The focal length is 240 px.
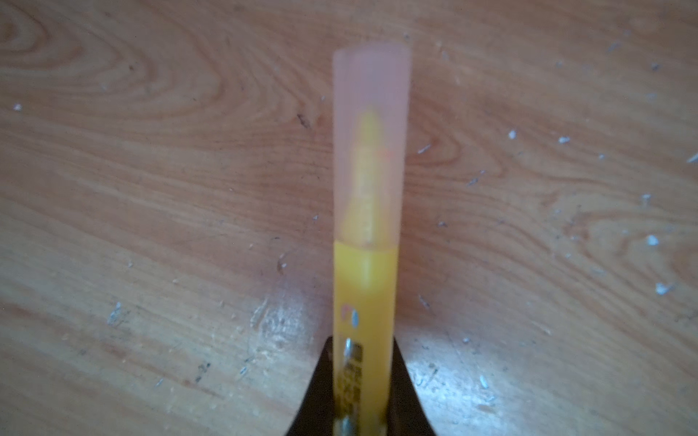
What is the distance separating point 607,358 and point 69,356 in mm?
242

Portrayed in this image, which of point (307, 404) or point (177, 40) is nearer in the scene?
point (307, 404)

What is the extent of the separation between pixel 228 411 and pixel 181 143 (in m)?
0.117

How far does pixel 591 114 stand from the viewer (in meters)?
0.091

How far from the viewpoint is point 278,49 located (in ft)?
0.329

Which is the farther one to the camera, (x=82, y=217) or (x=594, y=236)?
(x=82, y=217)

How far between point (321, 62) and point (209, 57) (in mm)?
48

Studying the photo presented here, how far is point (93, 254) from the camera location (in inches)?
4.54

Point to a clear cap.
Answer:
(371,112)

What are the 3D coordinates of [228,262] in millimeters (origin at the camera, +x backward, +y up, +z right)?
(-109, -22, -57)

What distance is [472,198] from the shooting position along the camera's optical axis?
9.7 centimetres

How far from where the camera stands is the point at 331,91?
0.099m

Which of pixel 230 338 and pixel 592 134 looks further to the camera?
pixel 230 338

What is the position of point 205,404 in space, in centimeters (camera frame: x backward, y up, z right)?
(-11.5, -8.6, -7.0)

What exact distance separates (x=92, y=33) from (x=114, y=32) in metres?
0.011

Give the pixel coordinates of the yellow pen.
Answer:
(364, 287)

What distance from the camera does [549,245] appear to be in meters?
0.096

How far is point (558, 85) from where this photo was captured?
3.60 inches

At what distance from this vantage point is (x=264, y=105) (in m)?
0.103
